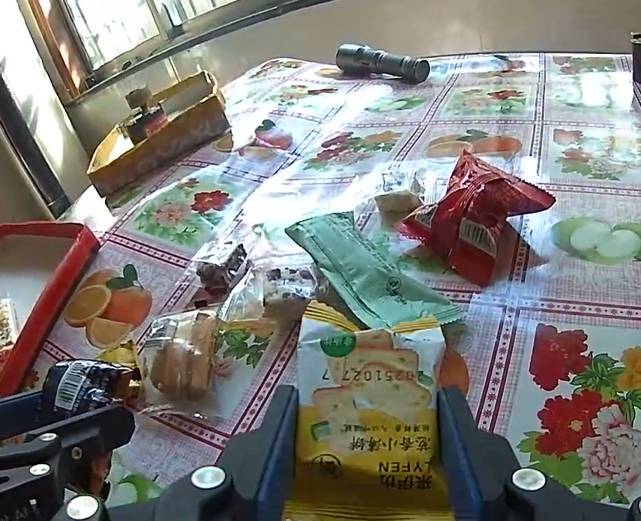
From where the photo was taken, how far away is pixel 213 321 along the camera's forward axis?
258 mm

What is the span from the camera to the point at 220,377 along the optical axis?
0.253m

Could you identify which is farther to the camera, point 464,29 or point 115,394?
point 464,29

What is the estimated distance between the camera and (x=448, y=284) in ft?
0.817

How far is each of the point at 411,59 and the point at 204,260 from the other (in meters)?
0.410

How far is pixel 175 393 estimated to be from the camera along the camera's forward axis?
23.5 centimetres

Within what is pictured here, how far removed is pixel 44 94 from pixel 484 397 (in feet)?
7.107

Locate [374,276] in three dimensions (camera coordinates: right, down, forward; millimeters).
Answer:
(30, 9, 243)

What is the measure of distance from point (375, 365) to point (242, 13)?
1.679 meters

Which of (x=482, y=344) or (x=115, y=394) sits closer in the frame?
(x=115, y=394)

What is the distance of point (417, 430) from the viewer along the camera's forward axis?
102 millimetres

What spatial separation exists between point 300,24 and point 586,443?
1.414m

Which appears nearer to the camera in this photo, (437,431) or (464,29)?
(437,431)

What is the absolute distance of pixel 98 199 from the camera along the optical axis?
0.483 metres

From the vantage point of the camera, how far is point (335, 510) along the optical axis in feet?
0.317

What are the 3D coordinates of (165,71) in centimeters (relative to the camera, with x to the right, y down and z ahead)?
(-65.4, -78.7, 159.1)

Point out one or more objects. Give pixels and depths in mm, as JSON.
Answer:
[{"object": "yellow-and-white cracker packet", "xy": [368, 408], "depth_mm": 108}]

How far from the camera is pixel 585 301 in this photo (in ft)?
0.671
